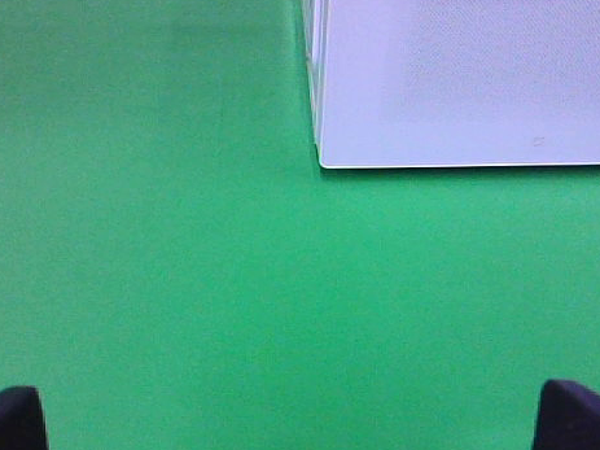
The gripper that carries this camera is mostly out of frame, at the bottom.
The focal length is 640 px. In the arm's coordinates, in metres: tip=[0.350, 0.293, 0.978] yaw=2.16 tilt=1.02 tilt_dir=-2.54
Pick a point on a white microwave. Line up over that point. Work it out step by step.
White microwave: at (503, 71)
Going straight down, the gripper lands: below the picture
Gap right in the picture ≈ 0.160 m
Gap up in the picture ≈ 0.366 m
Picture right, in the arm's axes = (cos(yaw), sin(yaw)) = (cos(2.16), sin(2.16)) = (-0.556, 0.831)
Picture up, in the arm's axes = (-sin(yaw), cos(yaw)) = (-0.831, -0.556)
Move = gap right × picture right + gap up × picture up = 0.160 × (-0.556, 0.831) + 0.366 × (-0.831, -0.556) = (-0.393, -0.071) m
Goal = tip + move = (0.350, 0.293) + (-0.393, -0.071) = (-0.043, 0.222) m
Distance to move = √((-0.393)² + (-0.071)²) = 0.399 m
Lined up before moving (within 0.02 m)? 0.399 ≥ 0.02, so no
